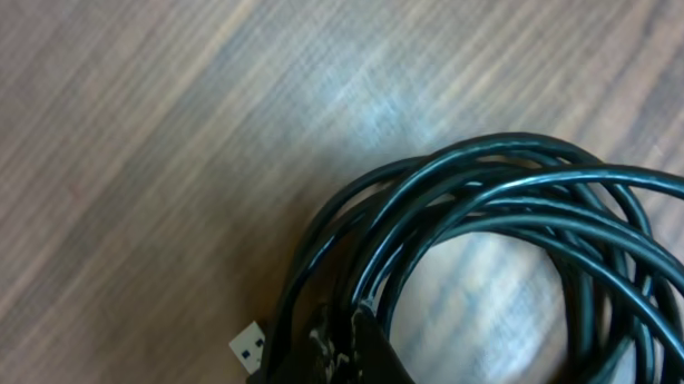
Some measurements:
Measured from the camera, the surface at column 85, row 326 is 0.122 meters away.
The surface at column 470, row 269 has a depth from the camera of 0.115 meters.
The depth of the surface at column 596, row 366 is 0.106 meters.
